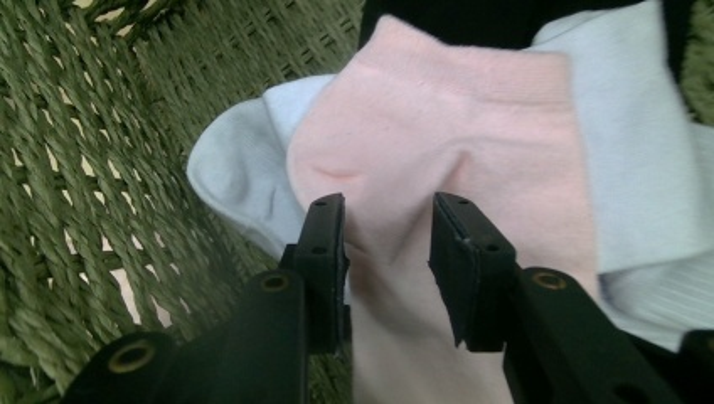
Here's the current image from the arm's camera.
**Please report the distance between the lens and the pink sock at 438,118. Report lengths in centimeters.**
Close to 10.1 cm.

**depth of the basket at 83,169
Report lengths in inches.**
About 4.3 in.

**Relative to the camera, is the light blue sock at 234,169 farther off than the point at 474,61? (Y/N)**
Y

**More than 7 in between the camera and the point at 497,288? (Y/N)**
N

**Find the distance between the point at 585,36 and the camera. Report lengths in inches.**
Depth: 4.7 in.

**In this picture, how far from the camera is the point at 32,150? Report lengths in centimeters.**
The point at 32,150 sits about 9.7 cm away.

